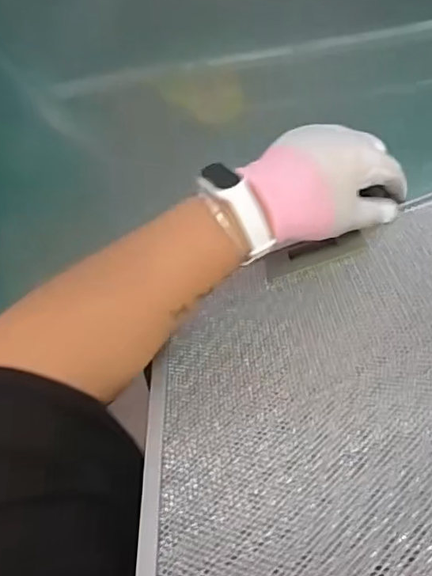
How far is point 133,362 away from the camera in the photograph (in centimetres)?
37.3

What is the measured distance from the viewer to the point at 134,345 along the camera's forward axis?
370 mm

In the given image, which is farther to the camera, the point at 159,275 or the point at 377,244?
the point at 377,244

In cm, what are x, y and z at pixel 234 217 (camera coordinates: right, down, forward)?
(1.6, -4.5, 37.0)

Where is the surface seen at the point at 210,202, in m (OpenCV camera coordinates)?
(0.000, -0.054, 0.371)

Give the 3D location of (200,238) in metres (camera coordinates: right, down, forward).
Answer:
(-0.007, -0.030, 0.373)

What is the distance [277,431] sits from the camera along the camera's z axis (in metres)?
0.301

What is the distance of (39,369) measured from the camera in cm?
35.5

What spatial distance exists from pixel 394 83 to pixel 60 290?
0.920 m

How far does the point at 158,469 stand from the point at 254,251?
0.535ft

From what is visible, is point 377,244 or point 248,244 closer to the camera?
point 248,244

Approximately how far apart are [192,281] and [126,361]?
0.231 feet

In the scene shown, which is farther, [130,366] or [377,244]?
[377,244]

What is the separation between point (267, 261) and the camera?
1.511 feet

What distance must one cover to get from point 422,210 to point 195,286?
0.208 meters

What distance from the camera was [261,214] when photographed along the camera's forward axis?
376mm

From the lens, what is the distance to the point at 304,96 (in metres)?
1.161

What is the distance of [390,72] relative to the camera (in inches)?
41.47

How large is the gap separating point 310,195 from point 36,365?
21.4cm

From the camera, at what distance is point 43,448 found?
327 mm

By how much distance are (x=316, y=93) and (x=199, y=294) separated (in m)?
0.905
